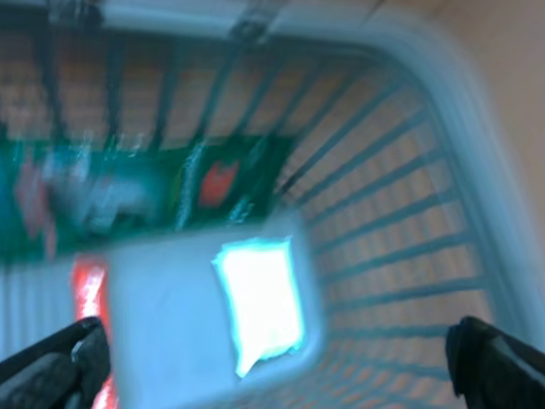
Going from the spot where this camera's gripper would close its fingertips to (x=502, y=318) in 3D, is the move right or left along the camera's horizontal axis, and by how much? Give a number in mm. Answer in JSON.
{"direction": "right", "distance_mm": 161}

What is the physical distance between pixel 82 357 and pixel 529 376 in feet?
0.306

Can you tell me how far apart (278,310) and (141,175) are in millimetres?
211

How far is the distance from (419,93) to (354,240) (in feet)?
0.532

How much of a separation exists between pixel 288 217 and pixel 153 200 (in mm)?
173

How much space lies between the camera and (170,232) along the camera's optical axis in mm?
412

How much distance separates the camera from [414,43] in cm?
27.6

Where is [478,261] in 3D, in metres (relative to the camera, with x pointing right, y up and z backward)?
(0.154, -0.043, -0.269)

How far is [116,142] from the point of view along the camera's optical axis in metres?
0.301

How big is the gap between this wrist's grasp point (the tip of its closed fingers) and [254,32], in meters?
0.197

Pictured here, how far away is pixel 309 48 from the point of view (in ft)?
0.831

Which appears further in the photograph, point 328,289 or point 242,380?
point 328,289

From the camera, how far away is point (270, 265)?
0.440 meters

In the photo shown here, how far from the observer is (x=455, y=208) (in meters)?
0.281

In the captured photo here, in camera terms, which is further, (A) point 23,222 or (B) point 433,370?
(A) point 23,222

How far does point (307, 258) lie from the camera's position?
1.488 ft

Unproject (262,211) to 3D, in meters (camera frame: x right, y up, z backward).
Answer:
(-0.011, -0.009, -0.444)

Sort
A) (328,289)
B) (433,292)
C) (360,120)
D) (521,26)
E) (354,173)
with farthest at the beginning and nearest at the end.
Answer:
(521,26) > (328,289) > (354,173) > (360,120) > (433,292)

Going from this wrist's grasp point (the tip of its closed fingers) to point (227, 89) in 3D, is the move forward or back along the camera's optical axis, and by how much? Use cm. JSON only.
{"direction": "forward", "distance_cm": 18.1}

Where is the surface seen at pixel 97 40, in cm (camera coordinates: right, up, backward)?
(-9.8, 9.2, -20.9)

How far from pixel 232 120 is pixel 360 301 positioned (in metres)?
0.224

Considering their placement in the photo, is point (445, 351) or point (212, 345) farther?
point (212, 345)

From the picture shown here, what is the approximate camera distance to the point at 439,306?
0.299 meters

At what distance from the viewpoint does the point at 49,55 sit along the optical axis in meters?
0.211

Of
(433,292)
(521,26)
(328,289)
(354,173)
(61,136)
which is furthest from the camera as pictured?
(521,26)

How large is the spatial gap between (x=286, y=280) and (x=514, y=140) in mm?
378

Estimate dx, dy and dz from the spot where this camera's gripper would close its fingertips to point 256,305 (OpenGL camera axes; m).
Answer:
(-0.020, -0.080, -0.322)
